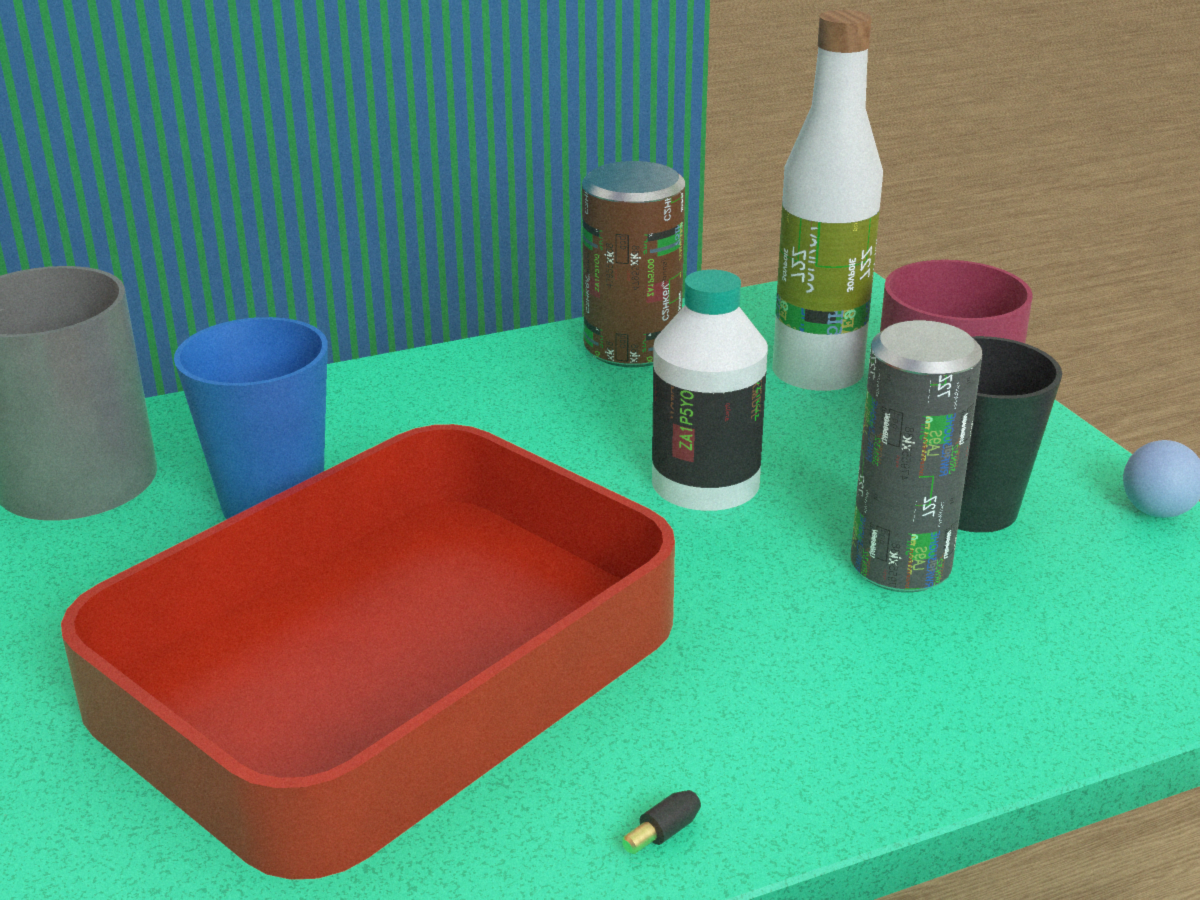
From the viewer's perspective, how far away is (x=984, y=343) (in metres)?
0.823

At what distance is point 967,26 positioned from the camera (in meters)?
4.283

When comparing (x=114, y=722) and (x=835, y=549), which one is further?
(x=835, y=549)

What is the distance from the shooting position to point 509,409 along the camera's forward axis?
940mm

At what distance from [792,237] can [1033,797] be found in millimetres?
400

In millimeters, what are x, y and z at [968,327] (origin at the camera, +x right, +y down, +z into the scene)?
(215, -71, 868)

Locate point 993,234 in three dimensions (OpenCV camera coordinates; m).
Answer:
(0.782, -0.428, 2.962)

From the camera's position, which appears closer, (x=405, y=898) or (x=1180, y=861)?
(x=405, y=898)

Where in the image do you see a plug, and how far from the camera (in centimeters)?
[663, 821], 61.4 centimeters

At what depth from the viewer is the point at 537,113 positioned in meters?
1.291

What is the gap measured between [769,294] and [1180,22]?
3.750 meters

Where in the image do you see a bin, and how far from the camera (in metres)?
[368, 642], 0.733 metres

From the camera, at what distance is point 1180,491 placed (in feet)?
2.637

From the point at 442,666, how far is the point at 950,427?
270 mm

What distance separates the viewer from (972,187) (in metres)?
3.184

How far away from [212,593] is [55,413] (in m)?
0.146

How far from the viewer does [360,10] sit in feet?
3.904

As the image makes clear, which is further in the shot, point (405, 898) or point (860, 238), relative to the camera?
point (860, 238)

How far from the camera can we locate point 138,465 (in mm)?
850
